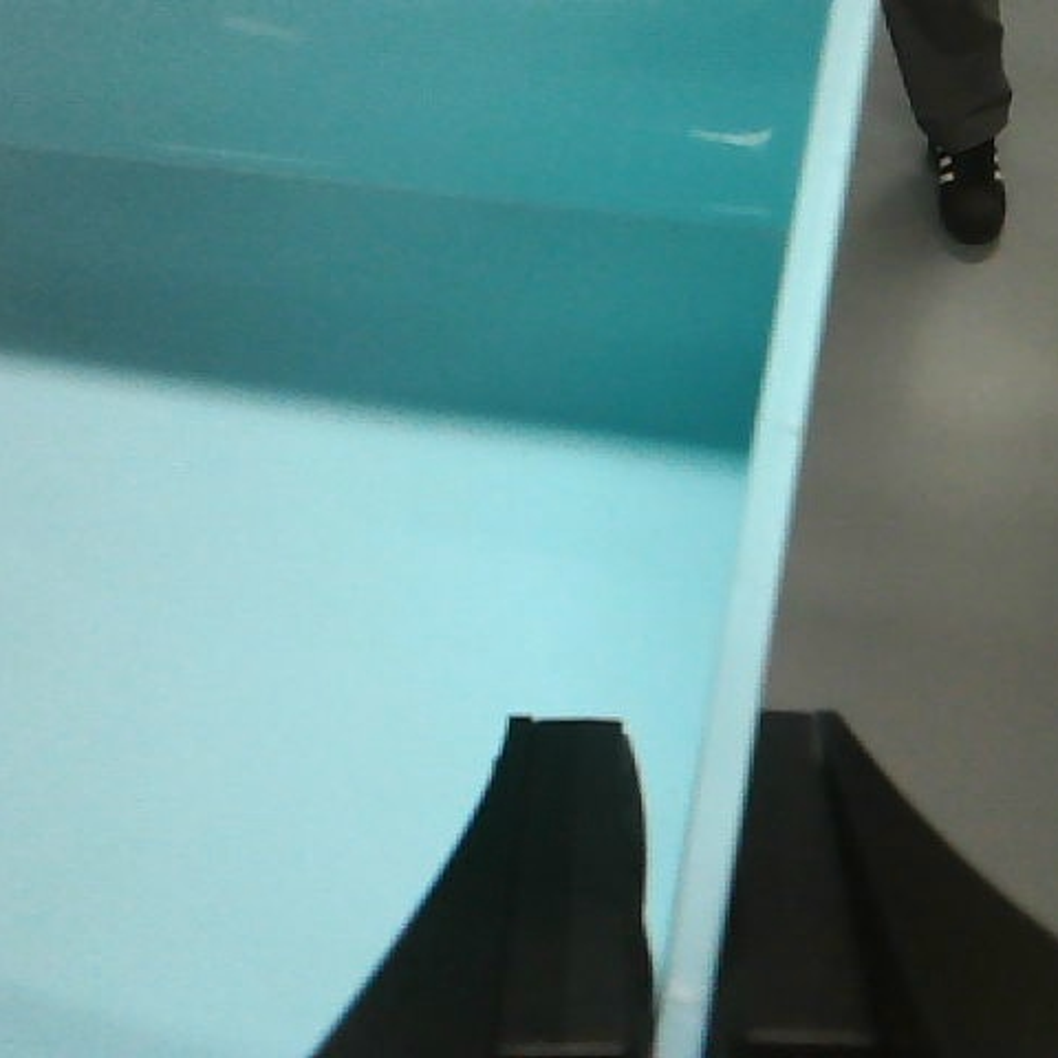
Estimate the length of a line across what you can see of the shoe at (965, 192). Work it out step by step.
Real size ~ 8.3 cm
Edge pixels: (939, 197), (1004, 186)
Apparent size = sqrt((1004 - 939)**2 + (197 - 186)**2) = 66 px
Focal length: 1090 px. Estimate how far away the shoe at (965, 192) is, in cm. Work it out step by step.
Depth = focal length * real size / apparent size = 1090 * 8.3 / 66 = 137.1 cm
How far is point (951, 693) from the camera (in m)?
1.24
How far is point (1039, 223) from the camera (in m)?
1.47
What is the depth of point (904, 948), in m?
0.07
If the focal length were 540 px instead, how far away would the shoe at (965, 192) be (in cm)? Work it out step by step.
Depth = focal length * real size / apparent size = 540 * 8.3 / 66 = 67.9 cm
